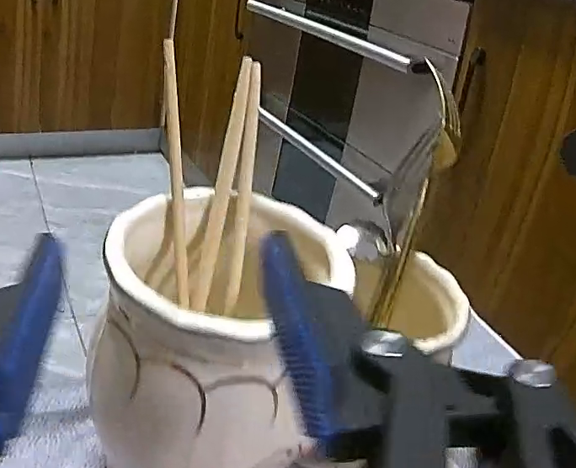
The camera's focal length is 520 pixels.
**Question:** i need the depth for pixel column 532, row 103
I need it in cm. Return JSON.
**Answer:** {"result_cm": 58.3}

**Question:** What's the camera depth reading for pixel column 248, row 341, in cm? Return JSON.
**Answer:** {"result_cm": 14.4}

**Question:** For pixel column 537, row 73 and pixel column 84, row 105, which is farther from the camera? Return JSON.
**Answer:** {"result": "pixel column 84, row 105"}

**Question:** Report the depth value at pixel column 2, row 439. I need it in cm. Return JSON.
**Answer:** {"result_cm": 6.4}

